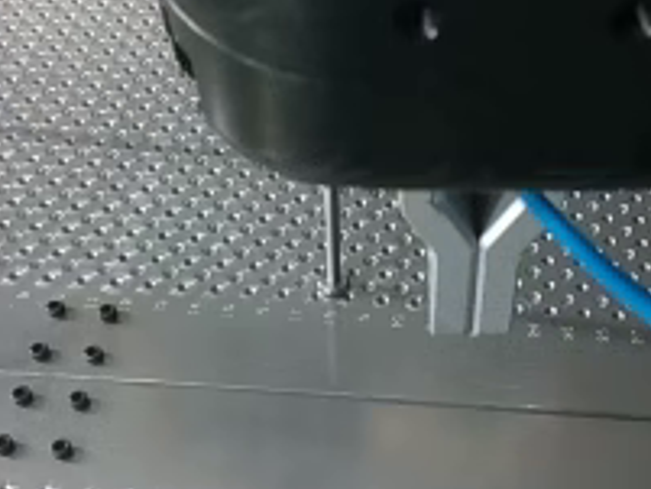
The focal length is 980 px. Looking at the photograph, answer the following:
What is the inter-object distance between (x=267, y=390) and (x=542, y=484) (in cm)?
15.6

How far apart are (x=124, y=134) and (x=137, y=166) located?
1.38 inches

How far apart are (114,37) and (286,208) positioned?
0.229m

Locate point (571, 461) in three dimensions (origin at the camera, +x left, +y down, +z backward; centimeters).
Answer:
(-12.9, 11.4, -50.7)

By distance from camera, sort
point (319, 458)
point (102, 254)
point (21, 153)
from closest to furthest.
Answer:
point (319, 458) < point (102, 254) < point (21, 153)

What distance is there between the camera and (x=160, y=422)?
20.92 inches

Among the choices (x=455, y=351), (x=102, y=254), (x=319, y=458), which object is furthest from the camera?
(x=102, y=254)

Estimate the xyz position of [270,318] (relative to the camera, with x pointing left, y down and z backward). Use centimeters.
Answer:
(3.2, 4.4, -57.7)

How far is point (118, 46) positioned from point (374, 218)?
26.1 cm

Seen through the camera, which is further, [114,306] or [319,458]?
[114,306]

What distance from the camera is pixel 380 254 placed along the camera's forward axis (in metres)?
0.609

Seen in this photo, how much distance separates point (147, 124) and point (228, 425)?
0.256 metres

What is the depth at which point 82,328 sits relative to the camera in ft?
1.889

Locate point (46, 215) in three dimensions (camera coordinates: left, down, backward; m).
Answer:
(0.176, -0.018, -0.638)

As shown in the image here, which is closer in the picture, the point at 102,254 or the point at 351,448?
the point at 351,448

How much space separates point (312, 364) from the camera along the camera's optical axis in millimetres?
555

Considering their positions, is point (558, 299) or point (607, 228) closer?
point (558, 299)

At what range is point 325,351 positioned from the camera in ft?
1.839

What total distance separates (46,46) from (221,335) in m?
0.313

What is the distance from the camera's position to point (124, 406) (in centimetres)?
53.9

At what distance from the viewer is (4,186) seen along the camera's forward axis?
25.88 inches

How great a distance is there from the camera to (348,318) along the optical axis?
576 mm

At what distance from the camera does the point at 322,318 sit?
576mm
